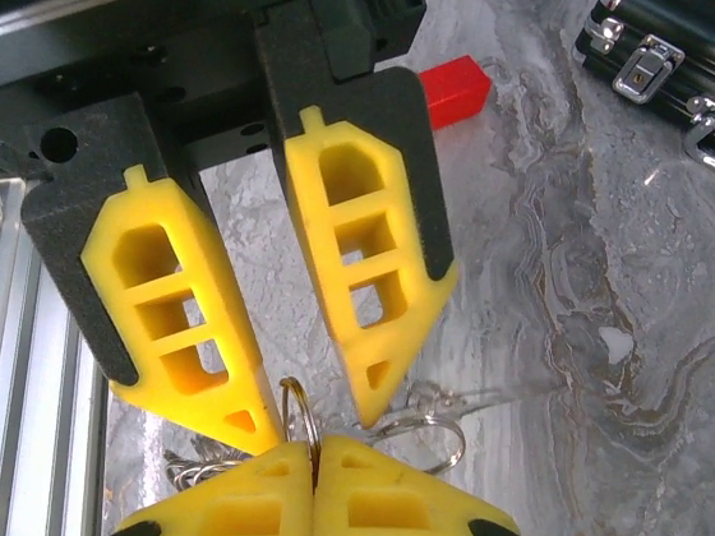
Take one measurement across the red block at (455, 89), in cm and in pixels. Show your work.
Real size ≈ 3.9 cm
Edge pixels: (445, 63), (466, 118)
Size in pixels = √((466 − 445)² + (118 − 63)²) = 59 px
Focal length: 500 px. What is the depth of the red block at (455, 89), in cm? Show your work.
Depth = focal length × real size / size in pixels = 500 × 3.9 / 59 = 33.1 cm
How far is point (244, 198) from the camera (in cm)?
33.1
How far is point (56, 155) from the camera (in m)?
0.09
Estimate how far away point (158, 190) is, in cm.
8.6
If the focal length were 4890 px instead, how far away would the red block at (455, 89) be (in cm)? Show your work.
Depth = focal length × real size / size in pixels = 4890 × 3.9 / 59 = 323.2 cm
